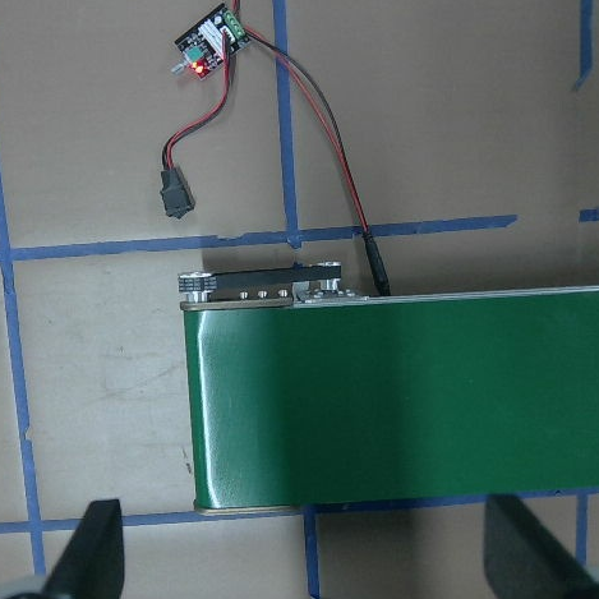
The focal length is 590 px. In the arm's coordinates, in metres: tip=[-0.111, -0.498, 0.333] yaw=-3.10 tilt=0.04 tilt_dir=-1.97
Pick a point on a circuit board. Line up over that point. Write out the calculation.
Circuit board: at (199, 45)
Spot straight below the gripper: (267, 347)
Gap right in the image ≈ -0.046 m
Gap up in the image ≈ 0.231 m
Image right, in the arm's axes = (cos(yaw), sin(yaw)) = (cos(-3.10), sin(-3.10)) = (-0.999, -0.042)
Image up, in the arm's axes = (-sin(yaw), cos(yaw)) = (0.042, -0.999)
Move = gap right × image right + gap up × image up = -0.046 × (-0.999, -0.042) + 0.231 × (0.042, -0.999) = (0.056, -0.229) m
Goal = tip + move = (-0.111, -0.498) + (0.056, -0.229) = (-0.055, -0.727) m
Distance to move = √(0.056² + (-0.229)²) = 0.236 m
Lined up before the move (within 0.02 m)? 0.236 ≥ 0.02, so no
